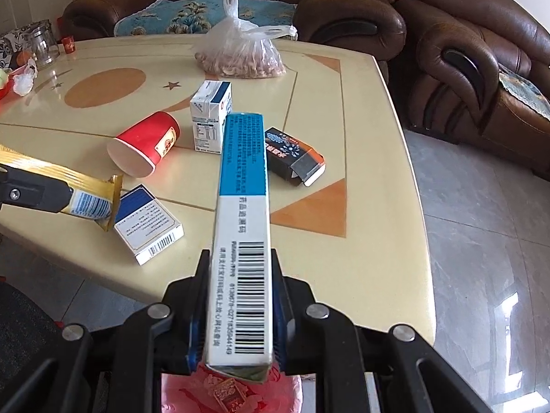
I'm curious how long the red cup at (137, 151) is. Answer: It comes to about 0.102 m.
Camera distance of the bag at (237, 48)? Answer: It's 0.543 m away.
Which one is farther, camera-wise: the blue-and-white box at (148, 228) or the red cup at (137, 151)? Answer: The red cup is farther.
